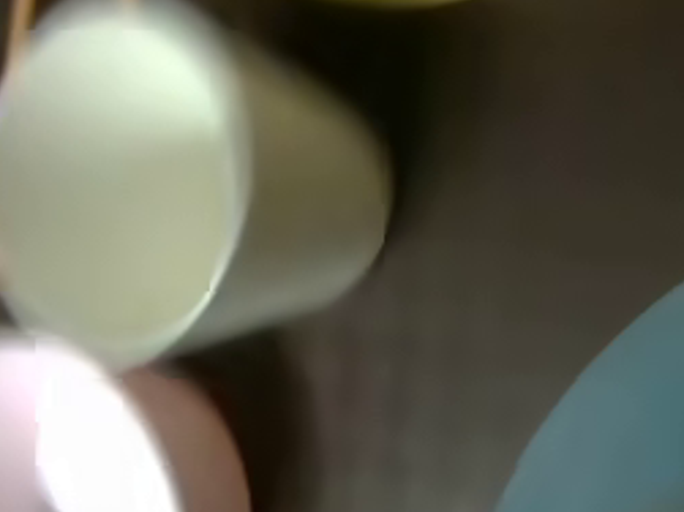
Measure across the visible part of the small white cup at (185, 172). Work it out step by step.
Actual span ≈ 7.8 cm
Edge pixels: (76, 345), (260, 55)
Span in pixels = √((260 − 76)² + (345 − 55)²) = 343 px
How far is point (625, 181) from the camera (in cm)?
22.7
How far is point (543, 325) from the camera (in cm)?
23.9
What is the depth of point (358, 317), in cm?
26.3
